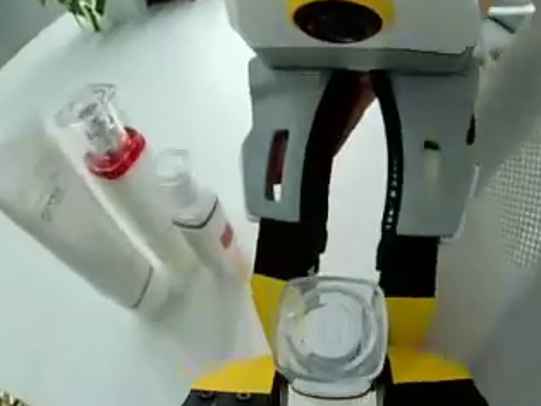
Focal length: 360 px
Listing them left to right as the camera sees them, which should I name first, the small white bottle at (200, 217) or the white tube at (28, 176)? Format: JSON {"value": "the white tube"}
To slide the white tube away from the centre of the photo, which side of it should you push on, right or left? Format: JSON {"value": "right"}
